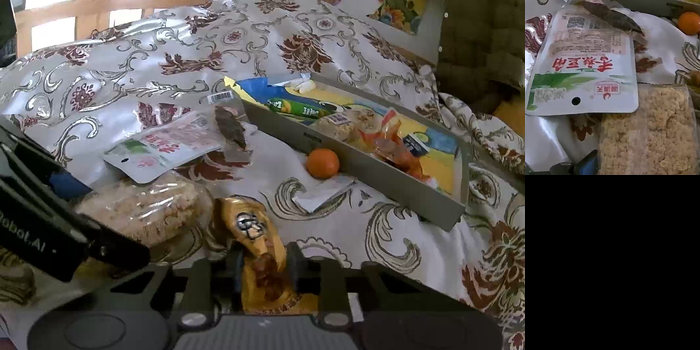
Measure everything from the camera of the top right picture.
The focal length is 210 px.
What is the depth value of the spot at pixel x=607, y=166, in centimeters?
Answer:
Around 12.9 cm.
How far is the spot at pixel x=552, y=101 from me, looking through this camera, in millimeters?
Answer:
About 170 mm from the camera.
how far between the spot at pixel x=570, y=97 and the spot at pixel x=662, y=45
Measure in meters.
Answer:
Around 0.129 m, point to point.
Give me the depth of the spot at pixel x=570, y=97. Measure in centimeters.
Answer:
17.0 cm.
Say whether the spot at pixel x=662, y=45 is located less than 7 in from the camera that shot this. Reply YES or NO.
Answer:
NO.
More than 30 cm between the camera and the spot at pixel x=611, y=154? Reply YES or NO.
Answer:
NO.
